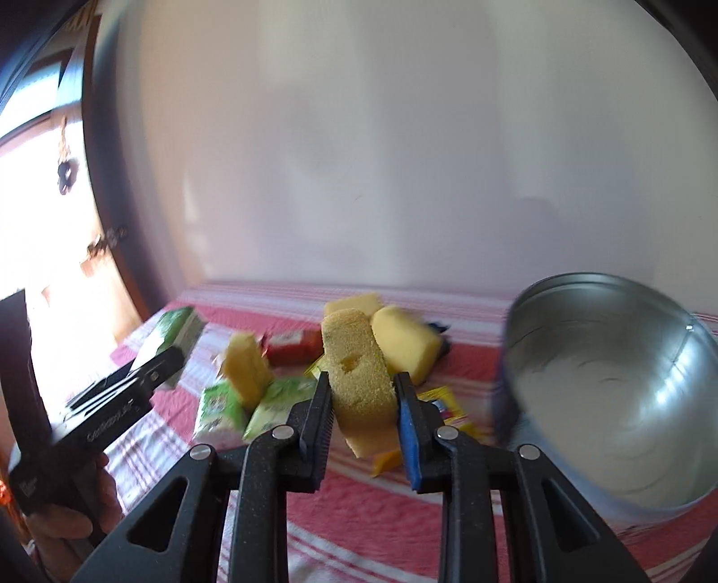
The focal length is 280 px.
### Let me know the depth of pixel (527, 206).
The depth is 26.5 centimeters.

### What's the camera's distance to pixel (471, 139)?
It's 25.1 centimeters away.

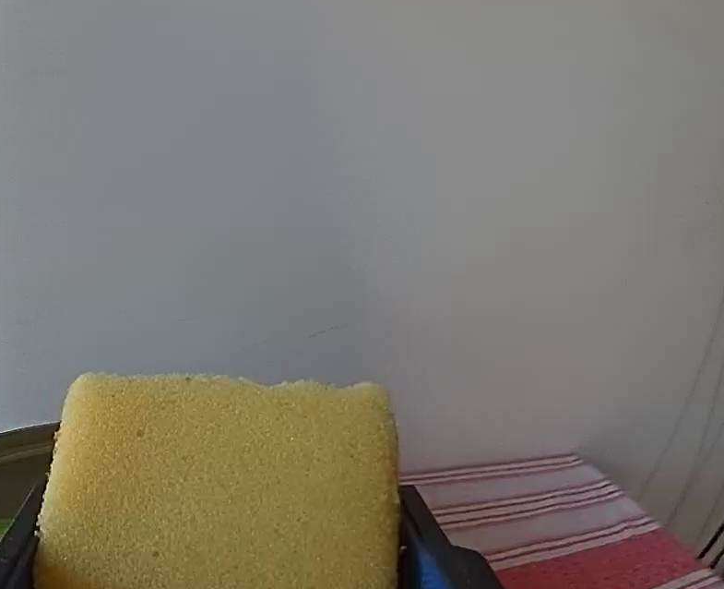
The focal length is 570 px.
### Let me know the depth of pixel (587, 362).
The depth is 45.9 centimeters.

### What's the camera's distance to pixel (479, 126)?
It's 38.4 centimeters away.

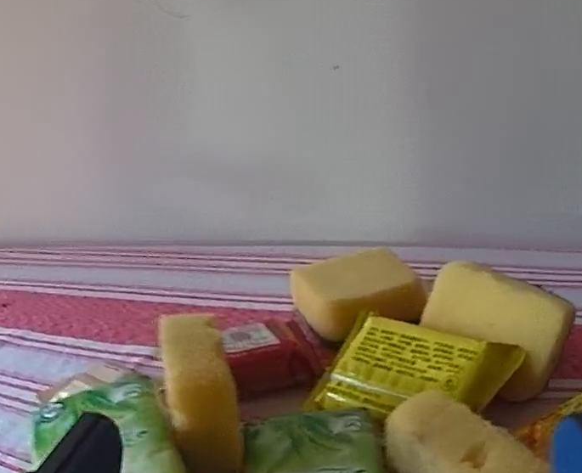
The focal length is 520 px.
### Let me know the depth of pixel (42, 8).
The depth is 38.2 centimeters.

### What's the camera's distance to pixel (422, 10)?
It's 32.3 centimeters away.

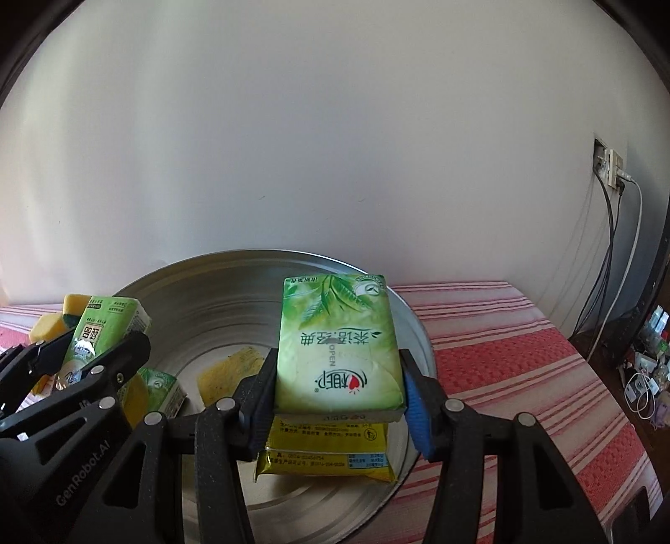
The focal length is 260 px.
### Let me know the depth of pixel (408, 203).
The depth is 26.9 centimeters.

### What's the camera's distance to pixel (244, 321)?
It's 23.8 centimeters away.

